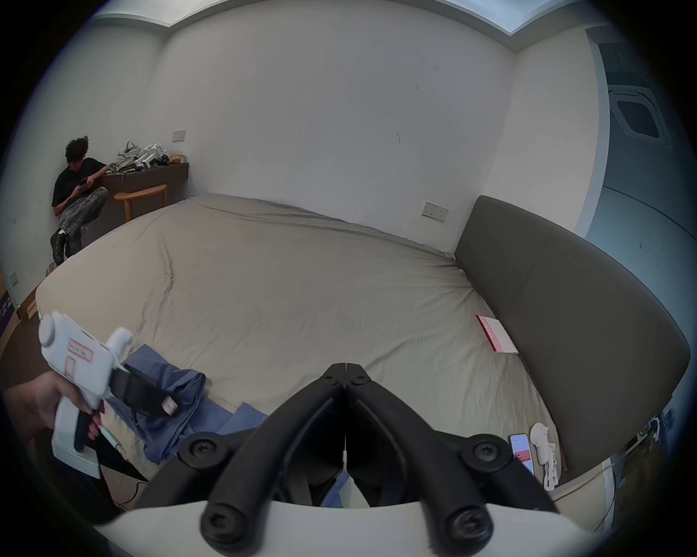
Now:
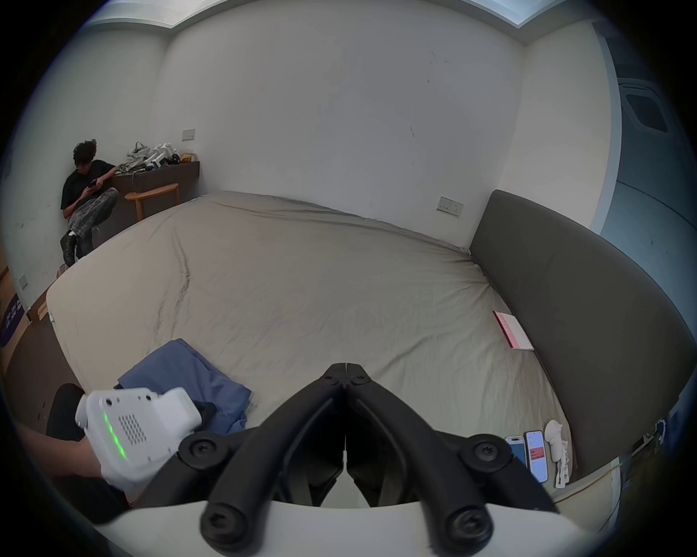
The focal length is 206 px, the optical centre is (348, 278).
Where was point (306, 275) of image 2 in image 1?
[288, 279]
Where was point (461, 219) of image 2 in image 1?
[446, 224]
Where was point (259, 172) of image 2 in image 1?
[246, 175]
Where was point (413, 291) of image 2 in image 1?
[395, 295]
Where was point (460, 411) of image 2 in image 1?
[441, 414]
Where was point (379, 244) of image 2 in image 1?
[363, 249]
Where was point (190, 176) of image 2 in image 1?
[179, 178]
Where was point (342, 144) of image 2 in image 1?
[329, 149]
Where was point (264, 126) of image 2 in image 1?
[253, 130]
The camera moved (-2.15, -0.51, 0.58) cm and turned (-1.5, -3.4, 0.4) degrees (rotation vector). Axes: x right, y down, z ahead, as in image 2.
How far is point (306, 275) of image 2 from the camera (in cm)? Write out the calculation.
Match in image 1: (288, 279)
Lens distortion: small
Corrected for the turn = (288, 279) rotated by (1.5, 3.4, -0.4) degrees = (301, 274)
Disparity in x = 301 − 306 = -5 px, too small to triangulate
Depth by eye ≈ 67.6 cm
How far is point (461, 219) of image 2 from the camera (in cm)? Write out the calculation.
Match in image 1: (446, 224)
Lens distortion: too large to triangulate
Depth by eye ≈ 126.7 cm
